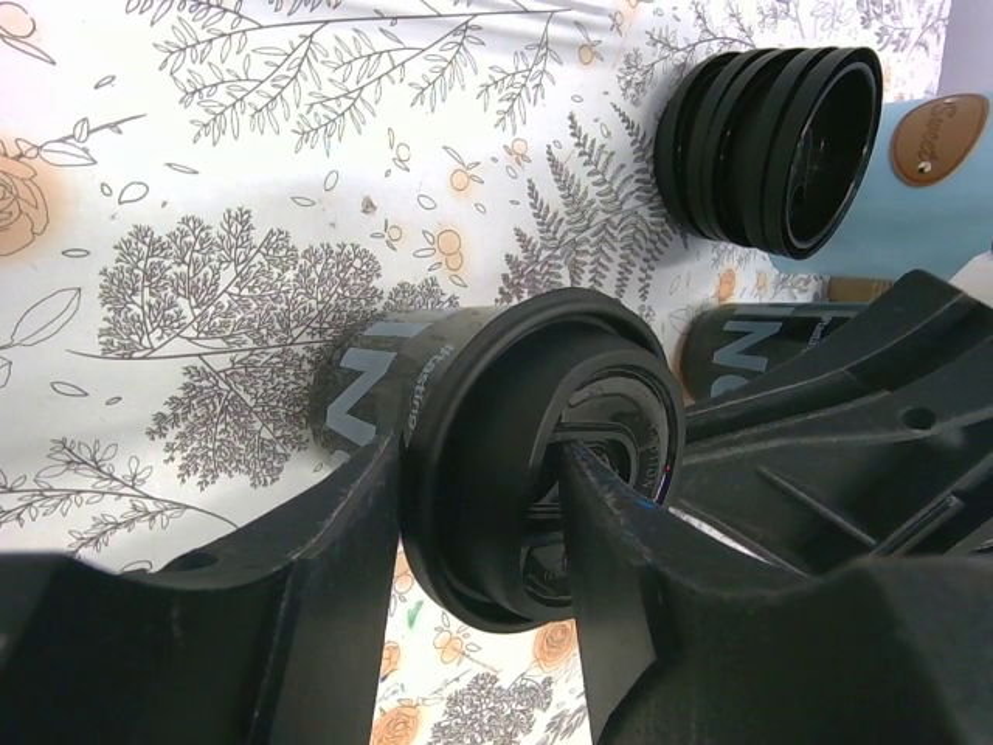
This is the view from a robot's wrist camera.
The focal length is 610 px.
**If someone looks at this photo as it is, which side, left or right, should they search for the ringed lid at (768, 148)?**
Right

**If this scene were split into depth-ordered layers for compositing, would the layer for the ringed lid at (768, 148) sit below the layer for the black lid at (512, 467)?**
Yes

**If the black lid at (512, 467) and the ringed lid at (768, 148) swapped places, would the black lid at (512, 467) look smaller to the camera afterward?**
Yes

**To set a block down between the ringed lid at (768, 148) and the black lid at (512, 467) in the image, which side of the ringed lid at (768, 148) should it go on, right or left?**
Left

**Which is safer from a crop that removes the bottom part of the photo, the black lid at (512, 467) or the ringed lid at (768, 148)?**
The ringed lid

